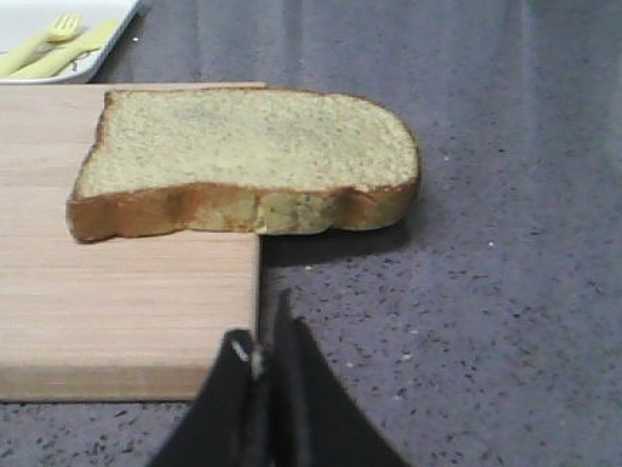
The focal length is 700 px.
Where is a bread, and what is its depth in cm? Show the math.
Position in the image: (250, 162)
Opposite edges: (81, 166), (418, 155)
Size in the image = sqrt((418 - 81)^2 + (166 - 155)^2) = 337 px
Real size ≈ 14.0 cm
Depth = focal length * real size / size in the image = 700 * 14.0 / 337 = 29.1 cm
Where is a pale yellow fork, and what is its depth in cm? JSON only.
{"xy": [32, 47], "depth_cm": 50.1}
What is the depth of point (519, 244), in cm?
28.7
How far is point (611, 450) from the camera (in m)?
0.19
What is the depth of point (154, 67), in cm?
49.8
